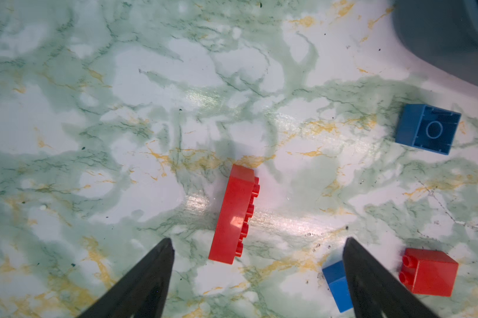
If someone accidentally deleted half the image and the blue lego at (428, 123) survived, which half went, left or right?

left

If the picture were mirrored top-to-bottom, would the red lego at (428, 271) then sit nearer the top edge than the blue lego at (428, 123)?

yes

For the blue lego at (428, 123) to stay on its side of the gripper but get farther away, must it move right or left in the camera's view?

right

